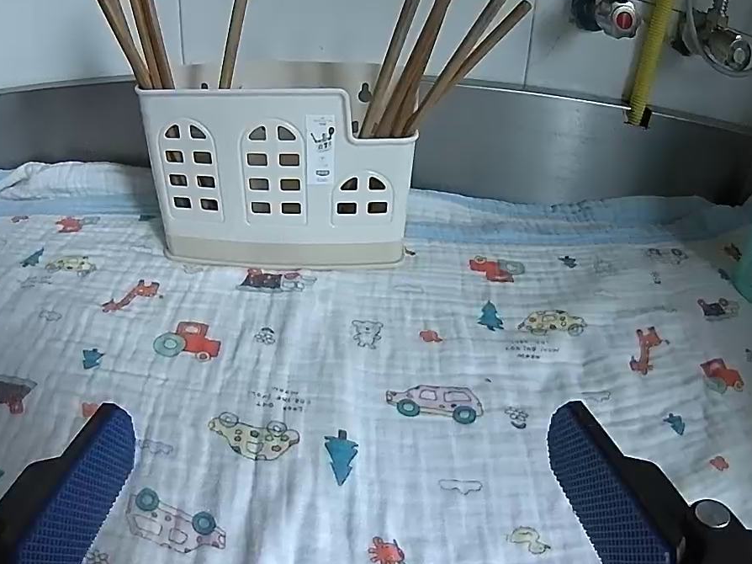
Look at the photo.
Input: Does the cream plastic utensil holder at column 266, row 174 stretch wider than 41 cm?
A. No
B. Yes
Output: A.
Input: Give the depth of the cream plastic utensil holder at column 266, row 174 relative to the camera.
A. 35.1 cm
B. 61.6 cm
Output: A.
